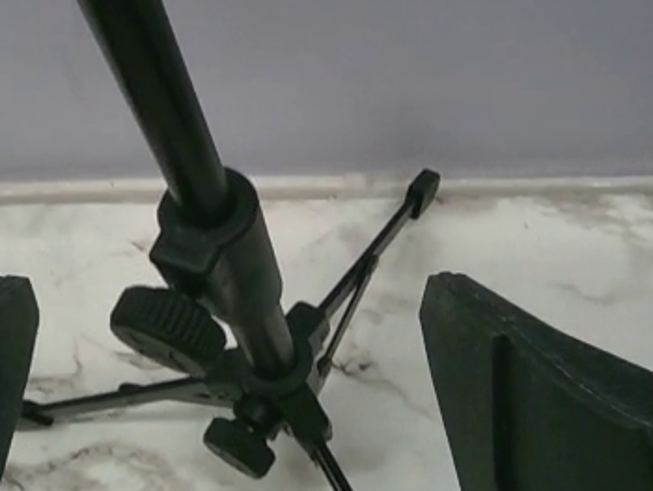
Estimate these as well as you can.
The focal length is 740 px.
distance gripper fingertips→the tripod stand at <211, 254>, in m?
The fingertips are 0.018 m from the tripod stand at <211, 254>.
